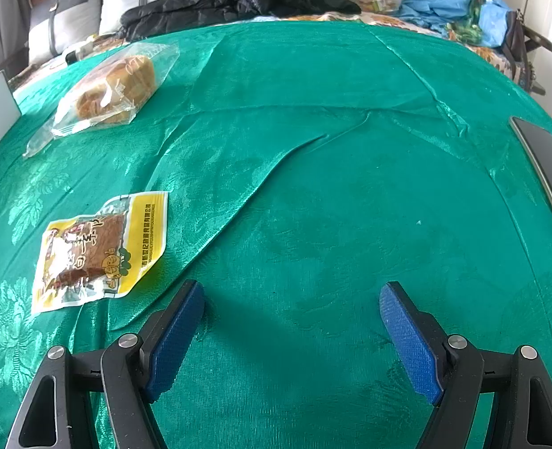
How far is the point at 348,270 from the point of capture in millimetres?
122

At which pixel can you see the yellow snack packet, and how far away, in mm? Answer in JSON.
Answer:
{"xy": [102, 250], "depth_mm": 126}

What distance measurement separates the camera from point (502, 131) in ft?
0.62

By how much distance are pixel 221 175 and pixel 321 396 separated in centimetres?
12.9

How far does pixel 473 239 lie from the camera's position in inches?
4.92

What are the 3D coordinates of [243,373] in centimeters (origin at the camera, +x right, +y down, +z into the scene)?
(-1.3, 6.0, 9.8)

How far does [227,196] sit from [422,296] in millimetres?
114

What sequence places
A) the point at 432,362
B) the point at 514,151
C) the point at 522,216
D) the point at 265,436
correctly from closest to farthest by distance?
the point at 432,362, the point at 265,436, the point at 522,216, the point at 514,151

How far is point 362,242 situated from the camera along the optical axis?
12.9 centimetres

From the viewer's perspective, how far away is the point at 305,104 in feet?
0.67

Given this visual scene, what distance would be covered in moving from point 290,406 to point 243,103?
0.21 metres

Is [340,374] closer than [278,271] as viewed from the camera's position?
Yes

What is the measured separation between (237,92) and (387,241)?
181 mm

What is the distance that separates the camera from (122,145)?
190mm

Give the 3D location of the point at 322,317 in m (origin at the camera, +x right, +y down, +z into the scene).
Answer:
(0.019, 0.039, 0.110)

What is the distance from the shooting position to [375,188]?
0.15 metres

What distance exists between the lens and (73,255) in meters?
0.12

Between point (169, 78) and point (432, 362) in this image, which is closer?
point (432, 362)
